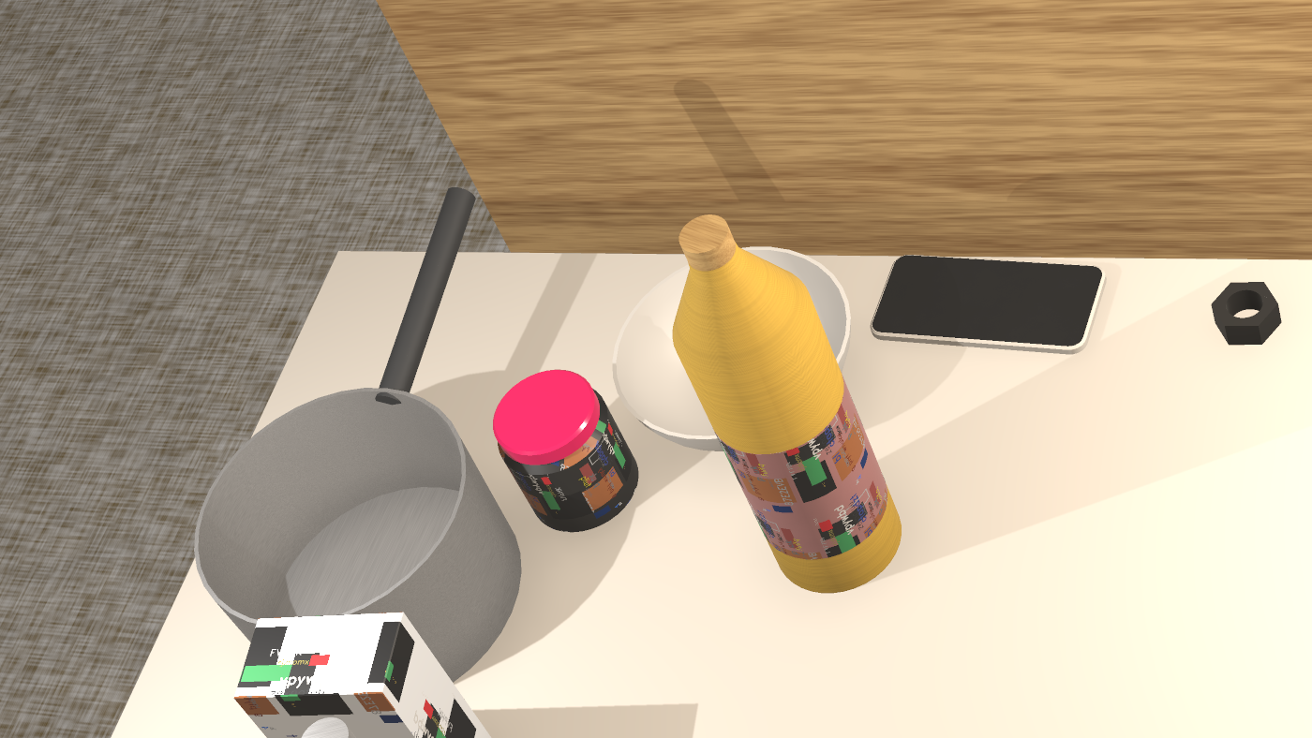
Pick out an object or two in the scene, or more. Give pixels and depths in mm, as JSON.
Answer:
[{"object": "jar", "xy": [565, 450], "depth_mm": 1606}, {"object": "nut", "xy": [1244, 301], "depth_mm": 1606}]

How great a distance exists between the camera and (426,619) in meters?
1.57

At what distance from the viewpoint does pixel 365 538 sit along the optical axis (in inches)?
67.97

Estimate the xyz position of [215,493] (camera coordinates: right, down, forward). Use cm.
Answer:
(-30.8, 8.7, 165.0)

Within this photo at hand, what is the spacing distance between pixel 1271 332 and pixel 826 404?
0.34 meters

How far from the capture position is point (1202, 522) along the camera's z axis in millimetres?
1515

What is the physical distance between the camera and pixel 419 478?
68.23 inches

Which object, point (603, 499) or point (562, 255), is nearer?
point (603, 499)

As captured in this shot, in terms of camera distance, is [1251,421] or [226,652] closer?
[1251,421]

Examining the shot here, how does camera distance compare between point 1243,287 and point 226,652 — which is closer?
point 1243,287

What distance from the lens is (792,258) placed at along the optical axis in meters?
1.70

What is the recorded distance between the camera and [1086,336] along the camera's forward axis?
64.25 inches

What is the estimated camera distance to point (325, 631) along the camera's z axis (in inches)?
57.56

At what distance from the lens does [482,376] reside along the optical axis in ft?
5.91

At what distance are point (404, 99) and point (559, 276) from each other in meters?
1.60

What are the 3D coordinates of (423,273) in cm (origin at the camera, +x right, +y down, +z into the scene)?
(-16.7, -6.8, 169.6)

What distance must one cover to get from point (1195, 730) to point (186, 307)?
2091 millimetres

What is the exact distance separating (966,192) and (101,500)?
1483mm
